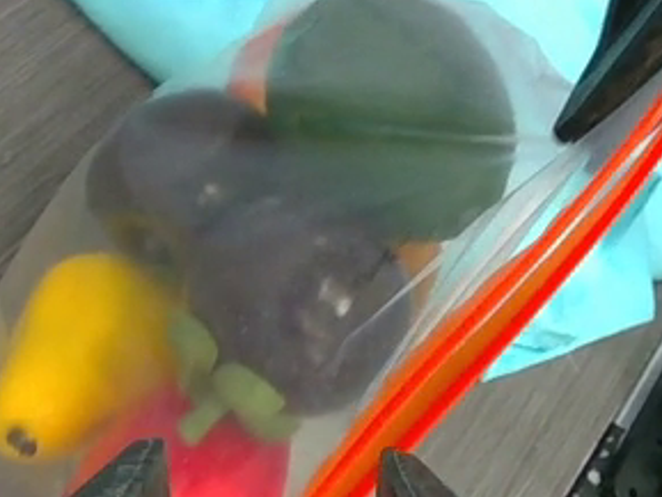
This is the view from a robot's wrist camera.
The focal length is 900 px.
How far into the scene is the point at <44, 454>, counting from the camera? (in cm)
26.9
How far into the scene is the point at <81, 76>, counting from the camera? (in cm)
40.0
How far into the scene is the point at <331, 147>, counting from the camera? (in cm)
24.9
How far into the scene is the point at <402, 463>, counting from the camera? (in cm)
13.0
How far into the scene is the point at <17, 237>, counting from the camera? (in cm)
36.3
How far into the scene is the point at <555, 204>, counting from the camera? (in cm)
17.9
